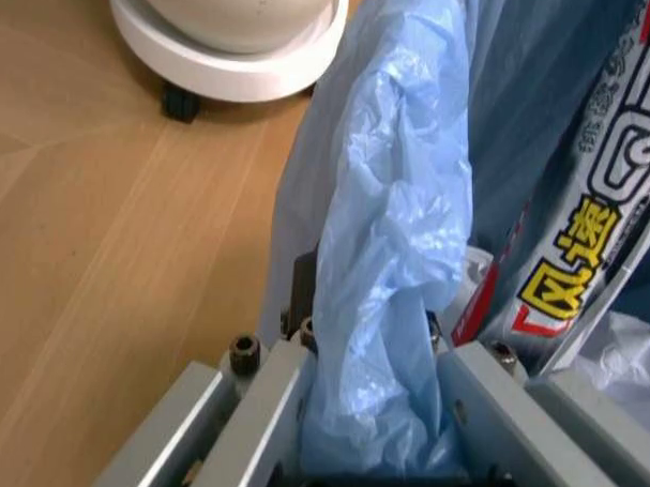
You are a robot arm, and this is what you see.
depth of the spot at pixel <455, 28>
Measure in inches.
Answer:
4.0
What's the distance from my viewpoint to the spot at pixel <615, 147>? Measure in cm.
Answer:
11.1
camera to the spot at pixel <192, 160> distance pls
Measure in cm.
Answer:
55.4
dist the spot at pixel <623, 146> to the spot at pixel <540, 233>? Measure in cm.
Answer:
3.1
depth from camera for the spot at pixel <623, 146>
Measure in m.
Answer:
0.110
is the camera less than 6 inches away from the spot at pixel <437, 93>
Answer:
yes
